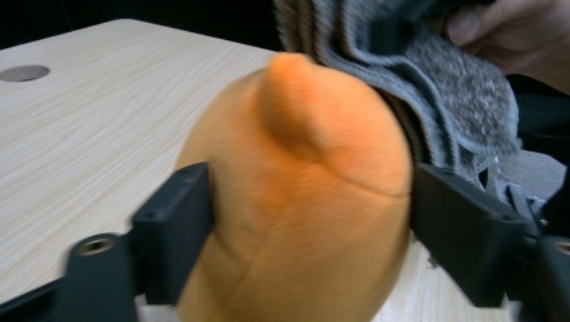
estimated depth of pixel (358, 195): 8 centimetres
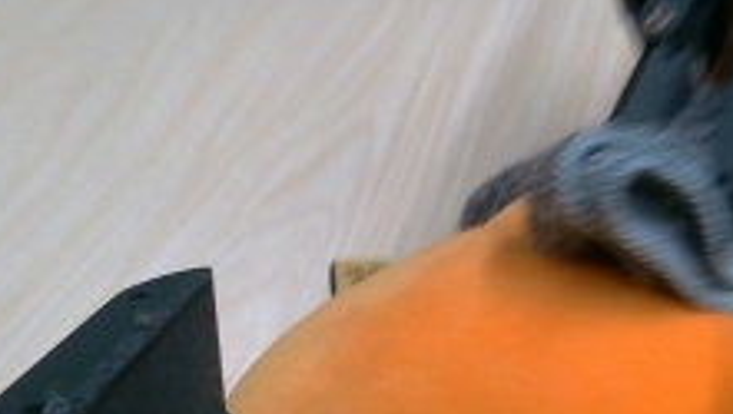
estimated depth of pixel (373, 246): 27 centimetres
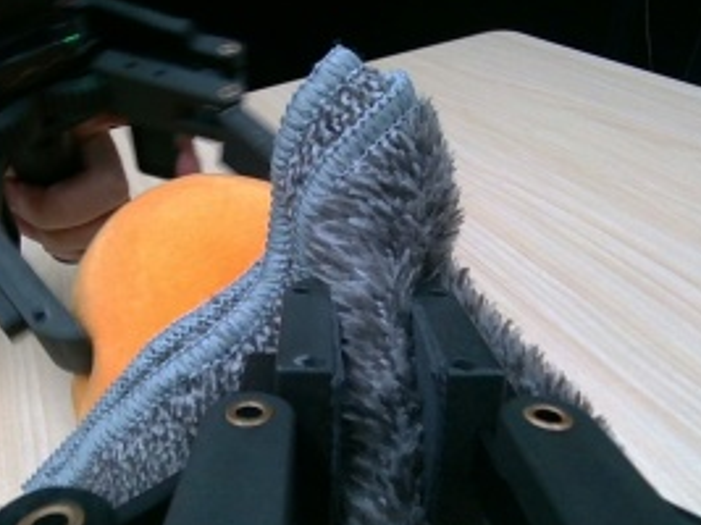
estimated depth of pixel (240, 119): 18 centimetres
